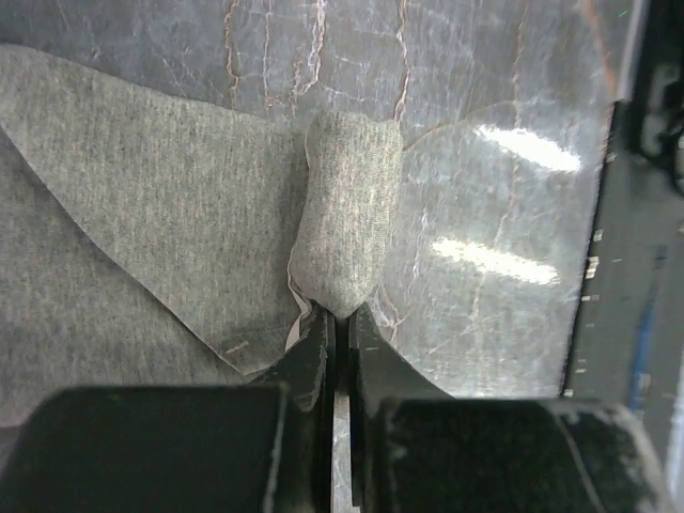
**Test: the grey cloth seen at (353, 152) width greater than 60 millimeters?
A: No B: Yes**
A

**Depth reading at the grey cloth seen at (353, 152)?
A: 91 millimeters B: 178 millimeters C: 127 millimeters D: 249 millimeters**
C

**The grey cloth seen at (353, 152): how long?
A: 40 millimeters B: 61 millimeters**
B

